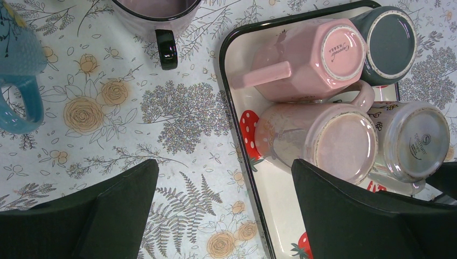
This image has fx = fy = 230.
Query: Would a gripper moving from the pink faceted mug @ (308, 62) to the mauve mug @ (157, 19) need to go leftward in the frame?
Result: yes
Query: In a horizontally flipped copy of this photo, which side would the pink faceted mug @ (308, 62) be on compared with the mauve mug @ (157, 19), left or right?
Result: left
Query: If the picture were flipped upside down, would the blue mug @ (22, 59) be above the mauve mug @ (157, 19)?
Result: yes
